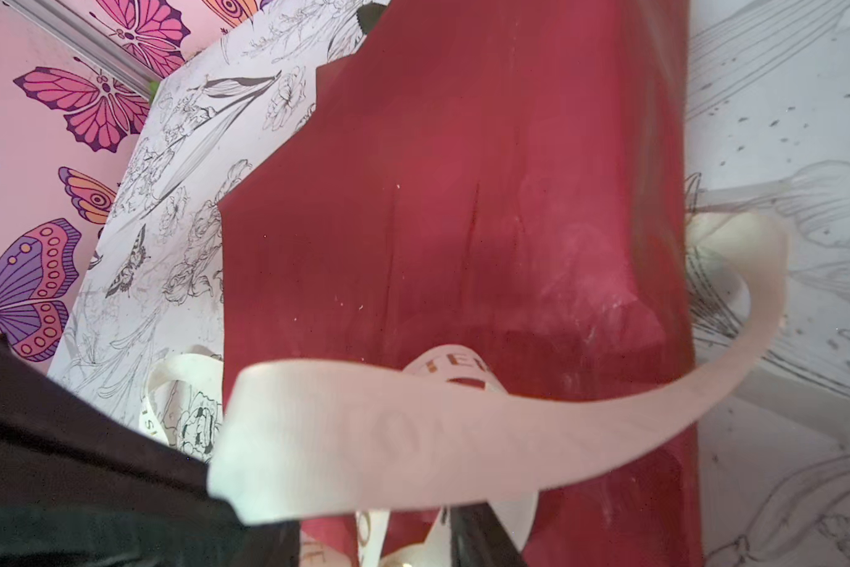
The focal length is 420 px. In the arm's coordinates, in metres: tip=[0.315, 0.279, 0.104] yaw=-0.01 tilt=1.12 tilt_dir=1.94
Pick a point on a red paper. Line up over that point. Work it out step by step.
Red paper: at (466, 209)
Spot straight below the gripper: (518, 503)
Error right in the image: about 0.017 m (as if seen from straight overhead; perspective puts the point's pixel left of the landing spot)
Error up in the image: about 0.090 m
Image right, in the arm's axes = (cos(yaw), sin(yaw)) = (cos(-0.01), sin(-0.01)) = (1.000, -0.010)
Image up, in the arm's axes = (-sin(yaw), cos(yaw)) = (0.010, 1.000)
Move = error right * image right + error up * image up = 0.017 * (1.000, -0.010) + 0.090 * (0.010, 1.000) = (0.018, 0.090) m
New position = tip + move = (0.315, 0.279) + (0.018, 0.090) = (0.333, 0.369) m
Distance to move = sqrt(0.018^2 + 0.090^2) = 0.092 m
Already lined up (within 0.02 m)? 0.092 >= 0.02, so no
